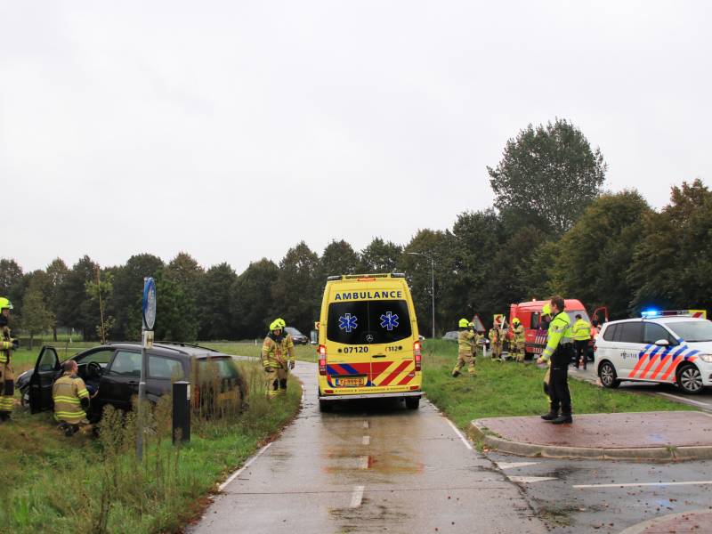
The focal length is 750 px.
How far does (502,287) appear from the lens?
224 ft

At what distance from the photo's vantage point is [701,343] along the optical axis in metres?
15.6

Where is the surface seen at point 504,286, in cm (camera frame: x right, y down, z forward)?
(1349, 174, 6819)

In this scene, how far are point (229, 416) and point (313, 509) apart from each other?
19.4 ft

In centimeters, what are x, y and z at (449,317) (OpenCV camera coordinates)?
(926, 500, 7456)

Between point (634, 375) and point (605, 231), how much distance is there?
3651 centimetres

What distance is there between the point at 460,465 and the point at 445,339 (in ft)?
151

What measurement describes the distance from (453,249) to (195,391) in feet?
202

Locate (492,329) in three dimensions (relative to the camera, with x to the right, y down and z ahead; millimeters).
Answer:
(5613, 2578, 30781)

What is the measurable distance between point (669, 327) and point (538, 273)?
47034mm

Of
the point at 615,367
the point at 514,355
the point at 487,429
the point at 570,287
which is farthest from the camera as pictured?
the point at 570,287

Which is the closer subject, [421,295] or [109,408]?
[109,408]

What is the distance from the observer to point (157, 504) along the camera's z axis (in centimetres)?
670

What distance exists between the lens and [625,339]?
17469 mm

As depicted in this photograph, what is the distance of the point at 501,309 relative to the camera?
2682 inches

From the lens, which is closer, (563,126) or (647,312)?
(647,312)

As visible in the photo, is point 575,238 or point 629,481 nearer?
point 629,481

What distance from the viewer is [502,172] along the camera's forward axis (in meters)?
74.4

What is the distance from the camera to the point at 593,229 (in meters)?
51.7

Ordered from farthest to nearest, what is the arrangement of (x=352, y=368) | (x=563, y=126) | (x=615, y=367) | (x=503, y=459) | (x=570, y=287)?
(x=563, y=126) > (x=570, y=287) > (x=615, y=367) > (x=352, y=368) > (x=503, y=459)

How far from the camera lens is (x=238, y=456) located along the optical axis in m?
10.0

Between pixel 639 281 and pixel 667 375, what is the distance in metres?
29.0

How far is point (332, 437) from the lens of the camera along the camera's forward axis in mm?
11945
